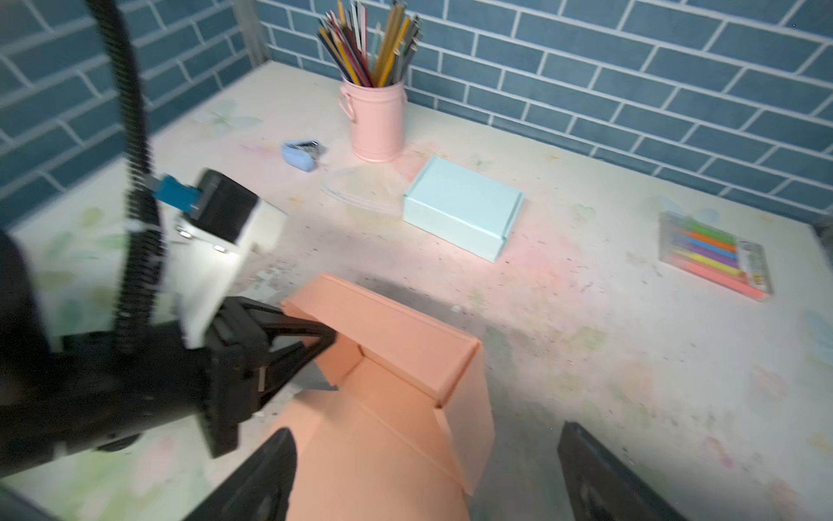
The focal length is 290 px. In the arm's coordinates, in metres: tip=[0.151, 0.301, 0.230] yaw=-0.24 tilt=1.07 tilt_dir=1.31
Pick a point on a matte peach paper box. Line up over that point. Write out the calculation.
Matte peach paper box: pixel (396, 343)
Where the gripper would land: (409, 474)
Gap right in the picture ≈ -0.011 m
Gap up in the picture ≈ 0.053 m
Picture right, in the arm's axes = (cos(yaw), sin(yaw)) = (cos(-0.24), sin(-0.24)) = (0.971, -0.238)
Picture up, in the arm's axes = (-sin(yaw), cos(yaw)) = (0.238, 0.971)
Move = gap right × picture right + gap up × picture up = -0.011 × (0.971, -0.238) + 0.053 × (0.238, 0.971) = (0.002, 0.054) m
Goal = tip + move = (0.151, 0.301) + (0.002, 0.054) = (0.153, 0.355) m
Distance to move = √(0.002² + 0.054²) = 0.054 m
Lined up to begin with (within 0.02 m)? 0.054 ≥ 0.02, so no
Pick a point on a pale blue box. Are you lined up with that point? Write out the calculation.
Pale blue box: pixel (464, 203)
Where the gripper would land: (409, 474)
Gap right in the picture ≈ 0.071 m
Gap up in the picture ≈ 0.299 m
Picture right, in the arm's axes = (cos(yaw), sin(yaw)) = (cos(-0.24), sin(-0.24)) = (0.971, -0.238)
Picture up, in the arm's axes = (-sin(yaw), cos(yaw)) = (0.238, 0.971)
Move = gap right × picture right + gap up × picture up = 0.071 × (0.971, -0.238) + 0.299 × (0.238, 0.971) = (0.140, 0.273) m
Goal = tip + move = (0.151, 0.301) + (0.140, 0.273) = (0.291, 0.574) m
Distance to move = √(0.140² + 0.273²) = 0.307 m
Lined up (within 0.02 m)? 0.307 ≥ 0.02, so no
